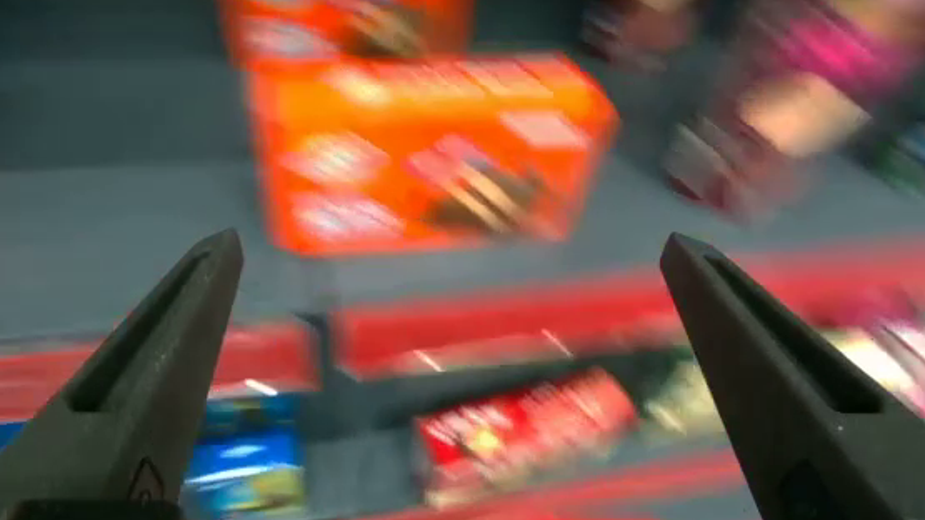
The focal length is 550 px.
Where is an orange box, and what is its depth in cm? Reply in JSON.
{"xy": [429, 154], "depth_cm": 28.3}
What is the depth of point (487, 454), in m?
0.573
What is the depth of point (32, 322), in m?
0.294
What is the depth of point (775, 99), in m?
0.323
